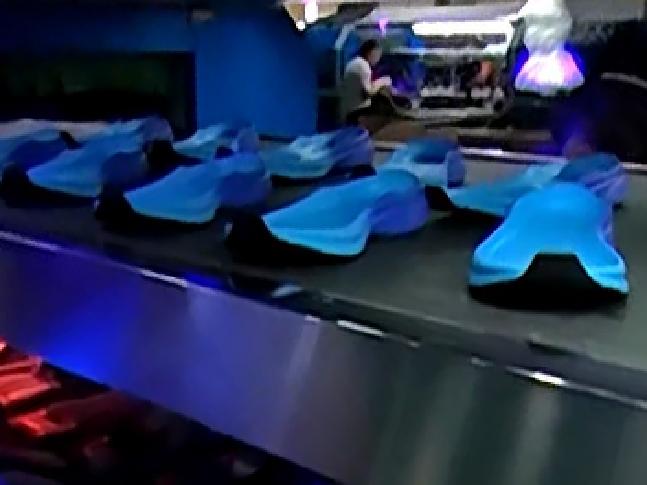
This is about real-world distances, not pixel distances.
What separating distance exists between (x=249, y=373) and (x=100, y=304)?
0.35 m

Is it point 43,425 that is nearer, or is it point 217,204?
point 217,204

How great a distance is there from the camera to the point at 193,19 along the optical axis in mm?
1874

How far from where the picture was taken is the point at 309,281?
0.73 metres

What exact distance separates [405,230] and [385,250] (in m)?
0.05

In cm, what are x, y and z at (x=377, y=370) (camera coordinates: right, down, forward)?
(3.2, 7.5, 60.2)

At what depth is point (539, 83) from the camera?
1.59 m

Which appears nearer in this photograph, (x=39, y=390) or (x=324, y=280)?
(x=324, y=280)

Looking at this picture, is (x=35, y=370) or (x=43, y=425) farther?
(x=35, y=370)

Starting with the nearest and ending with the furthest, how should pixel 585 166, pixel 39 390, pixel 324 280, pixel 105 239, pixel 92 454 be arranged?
pixel 324 280 < pixel 105 239 < pixel 585 166 < pixel 92 454 < pixel 39 390

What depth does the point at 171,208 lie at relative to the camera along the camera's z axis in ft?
3.06

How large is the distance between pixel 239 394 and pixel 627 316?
0.25 meters

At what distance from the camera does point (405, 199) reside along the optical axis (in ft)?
2.94

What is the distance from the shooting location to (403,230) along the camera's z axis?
0.87m

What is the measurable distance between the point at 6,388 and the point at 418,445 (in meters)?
1.49

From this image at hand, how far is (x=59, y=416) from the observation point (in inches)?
71.21

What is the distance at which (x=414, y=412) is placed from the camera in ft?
1.96

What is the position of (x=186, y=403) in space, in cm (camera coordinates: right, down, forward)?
(-9.6, 11.2, 71.6)

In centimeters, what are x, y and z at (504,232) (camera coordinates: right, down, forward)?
(13.0, -0.7, 75.2)

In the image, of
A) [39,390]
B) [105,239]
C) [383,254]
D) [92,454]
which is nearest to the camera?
[383,254]

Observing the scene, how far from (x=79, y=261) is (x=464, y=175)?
0.50 m

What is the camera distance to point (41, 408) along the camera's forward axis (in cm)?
185.3

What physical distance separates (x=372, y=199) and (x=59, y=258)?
29.1cm
